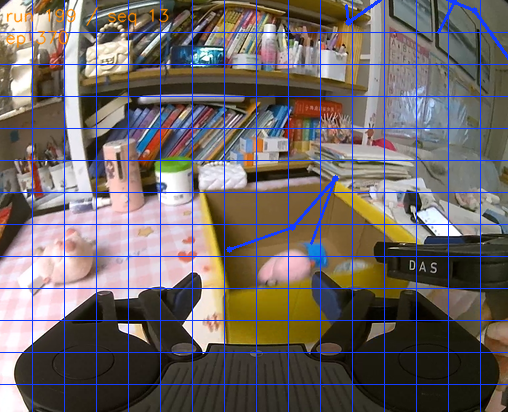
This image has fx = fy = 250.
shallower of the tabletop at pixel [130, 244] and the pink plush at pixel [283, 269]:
The pink plush
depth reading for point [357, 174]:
63.9 cm
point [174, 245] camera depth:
43.8 cm
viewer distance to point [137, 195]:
55.1 cm
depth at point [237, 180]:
64.0 cm
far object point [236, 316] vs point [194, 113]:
Point [194, 113]
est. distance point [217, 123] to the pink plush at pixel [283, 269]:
56.2 cm
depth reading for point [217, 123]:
71.7 cm
